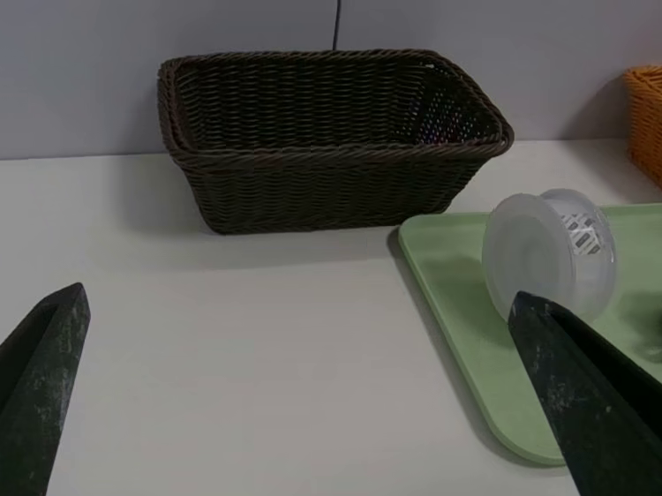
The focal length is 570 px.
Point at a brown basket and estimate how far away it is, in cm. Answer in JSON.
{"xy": [362, 160], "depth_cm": 44.8}
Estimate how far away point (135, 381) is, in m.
0.406
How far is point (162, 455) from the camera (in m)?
0.364
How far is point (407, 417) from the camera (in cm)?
38.9
